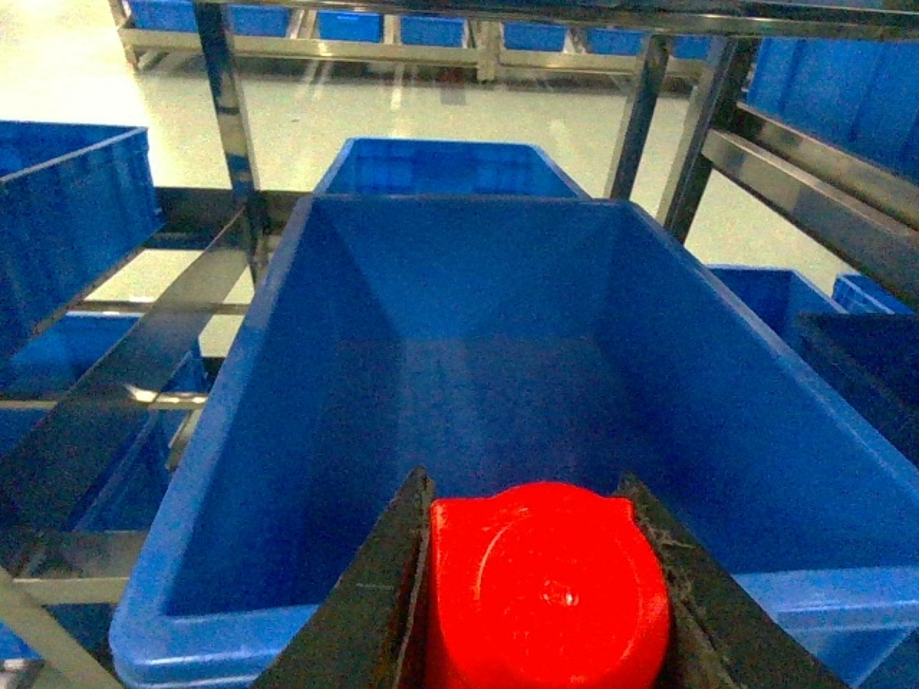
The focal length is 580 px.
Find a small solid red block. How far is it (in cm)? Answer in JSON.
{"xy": [550, 592], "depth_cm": 6.8}
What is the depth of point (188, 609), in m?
0.222
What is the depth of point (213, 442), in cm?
27.0
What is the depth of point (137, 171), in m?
0.906
